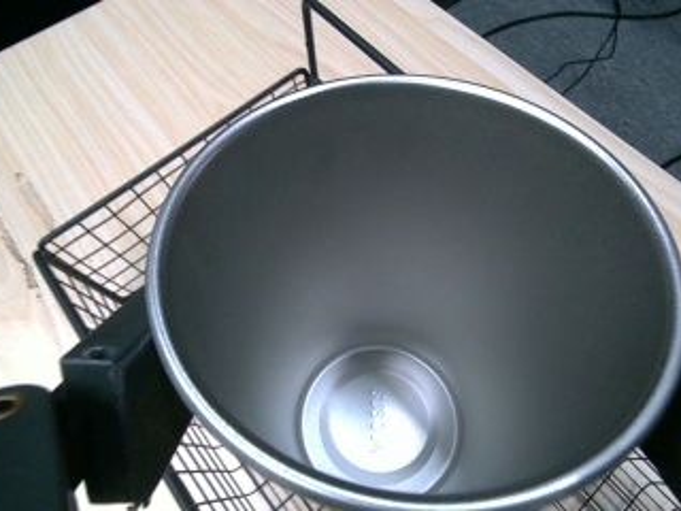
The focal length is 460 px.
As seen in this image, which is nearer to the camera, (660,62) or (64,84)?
(64,84)

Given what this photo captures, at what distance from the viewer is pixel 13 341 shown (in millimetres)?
256

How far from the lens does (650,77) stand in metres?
1.131

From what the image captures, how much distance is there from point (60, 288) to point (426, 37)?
0.933ft

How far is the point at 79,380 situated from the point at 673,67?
1475 millimetres

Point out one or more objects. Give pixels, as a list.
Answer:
- steel tumbler [416, 288]

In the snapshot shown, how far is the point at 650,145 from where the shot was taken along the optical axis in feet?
3.449

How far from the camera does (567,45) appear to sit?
1191mm

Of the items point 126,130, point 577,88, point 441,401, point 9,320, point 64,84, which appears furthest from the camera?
point 577,88

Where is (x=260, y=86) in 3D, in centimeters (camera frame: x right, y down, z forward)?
(-5.5, -11.8, 32.2)

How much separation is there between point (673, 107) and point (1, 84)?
1.312 meters

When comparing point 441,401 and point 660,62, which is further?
point 660,62

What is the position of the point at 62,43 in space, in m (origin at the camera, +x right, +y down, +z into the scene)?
(-0.209, -0.160, 0.351)

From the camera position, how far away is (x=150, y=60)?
338 millimetres

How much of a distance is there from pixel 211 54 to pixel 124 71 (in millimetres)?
64

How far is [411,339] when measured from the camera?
0.414 feet

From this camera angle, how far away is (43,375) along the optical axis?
247 millimetres

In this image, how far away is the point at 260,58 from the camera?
33.2 centimetres
